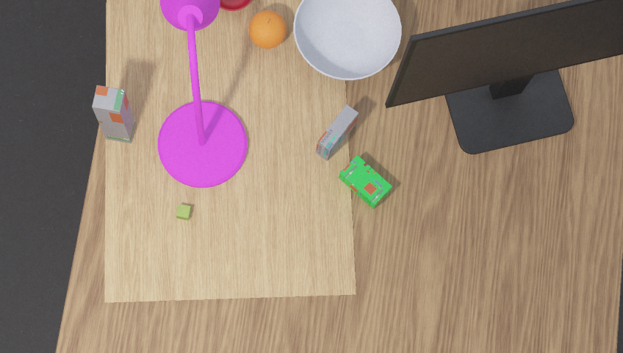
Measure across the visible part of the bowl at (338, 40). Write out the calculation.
Physical span: about 18.9 cm
Edge pixels: (295, 40), (400, 40)
Span in pixels = 400 - 295 = 105 px
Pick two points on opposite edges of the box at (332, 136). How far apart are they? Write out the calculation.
Physical span: about 10.1 cm
Edge pixels: (319, 154), (354, 110)
Span in pixels = sqrt((354 - 319)^2 + (154 - 110)^2) = 56 px
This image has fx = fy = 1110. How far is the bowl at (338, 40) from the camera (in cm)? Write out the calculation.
Distance from the camera = focal length * physical span / span in pixels = 1110 * 18.9 / 105 = 199.8 cm
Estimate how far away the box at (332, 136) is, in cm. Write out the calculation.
Distance from the camera = focal length * physical span / span in pixels = 1110 * 10.1 / 56 = 200.2 cm
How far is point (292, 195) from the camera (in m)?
1.983
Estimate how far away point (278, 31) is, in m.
2.000
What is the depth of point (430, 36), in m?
1.587
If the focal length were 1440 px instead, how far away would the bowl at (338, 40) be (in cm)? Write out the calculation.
Distance from the camera = focal length * physical span / span in pixels = 1440 * 18.9 / 105 = 259.2 cm
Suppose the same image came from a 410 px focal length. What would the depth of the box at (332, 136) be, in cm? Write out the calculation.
Distance from the camera = focal length * physical span / span in pixels = 410 * 10.1 / 56 = 73.9 cm
